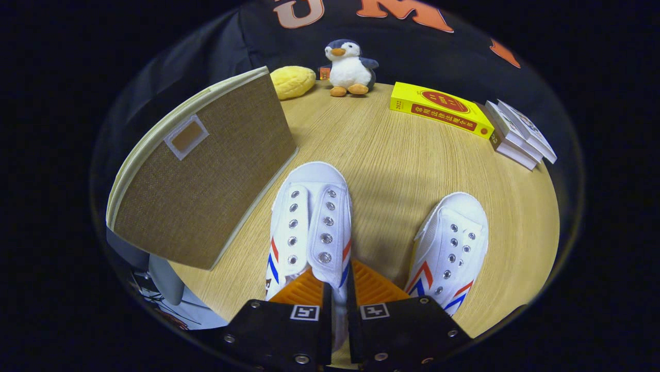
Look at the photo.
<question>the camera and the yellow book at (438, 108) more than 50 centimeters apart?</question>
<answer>No</answer>
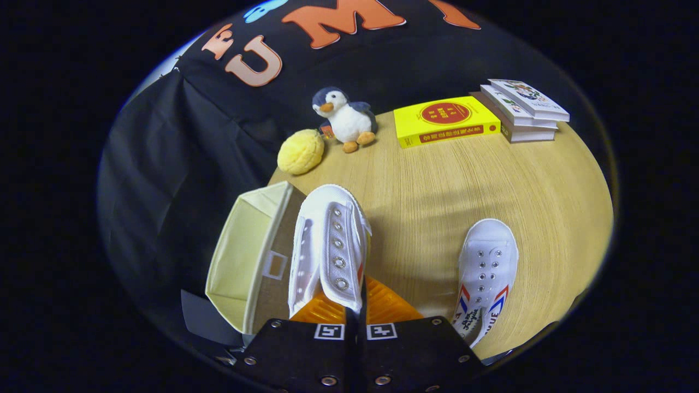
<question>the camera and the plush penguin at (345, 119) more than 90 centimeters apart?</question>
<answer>No</answer>
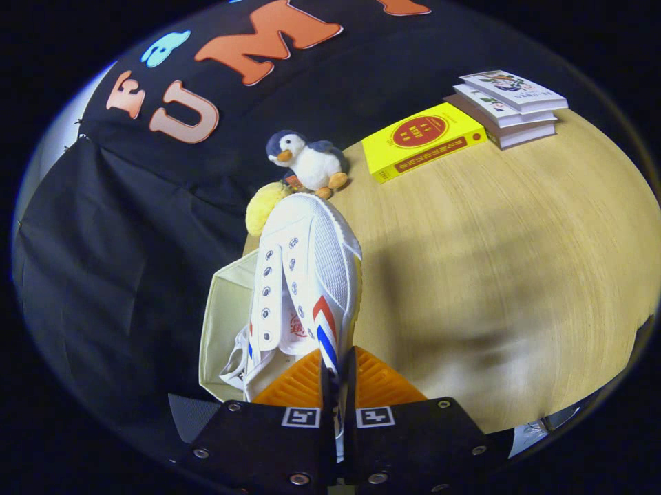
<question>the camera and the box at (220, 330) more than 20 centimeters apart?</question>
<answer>Yes</answer>
